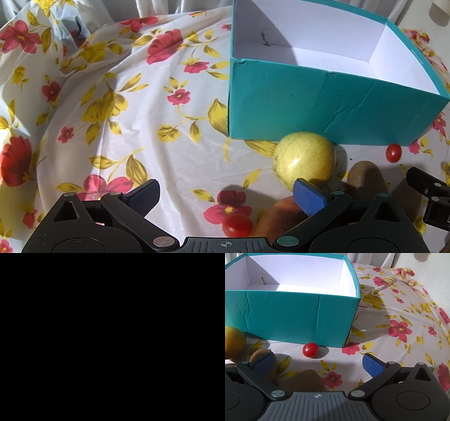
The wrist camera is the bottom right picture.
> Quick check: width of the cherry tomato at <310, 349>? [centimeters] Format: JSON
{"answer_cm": 2.6}
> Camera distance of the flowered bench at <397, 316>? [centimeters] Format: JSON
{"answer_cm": 32.5}
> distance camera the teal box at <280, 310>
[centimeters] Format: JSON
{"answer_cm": 18.6}
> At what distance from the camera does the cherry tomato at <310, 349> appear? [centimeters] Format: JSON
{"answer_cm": 21.4}
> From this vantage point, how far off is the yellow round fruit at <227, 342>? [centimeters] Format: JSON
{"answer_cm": 17.4}
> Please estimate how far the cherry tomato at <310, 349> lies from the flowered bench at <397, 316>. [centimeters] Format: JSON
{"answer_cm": 26.3}
